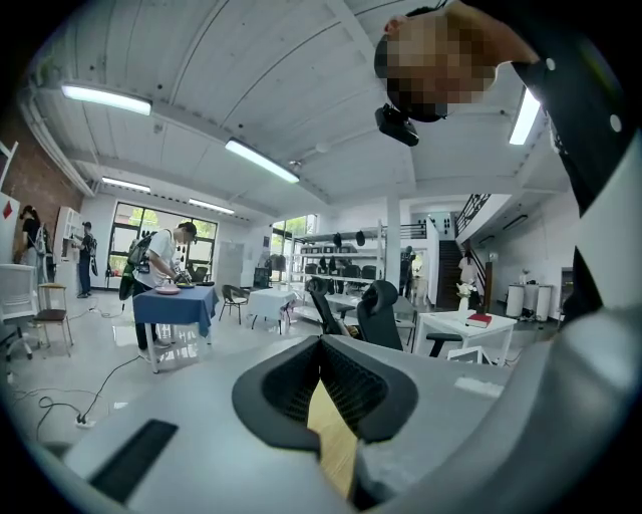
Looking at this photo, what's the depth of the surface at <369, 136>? Somewhere near 161.7 cm.
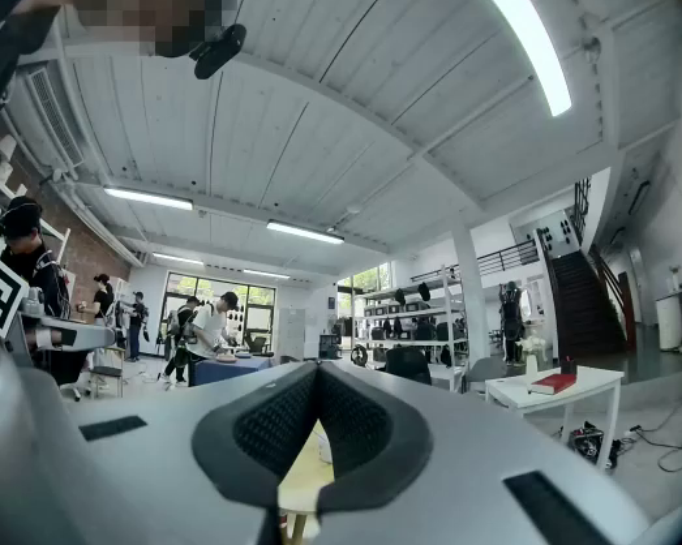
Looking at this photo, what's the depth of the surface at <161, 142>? Somewhere near 135.8 cm.
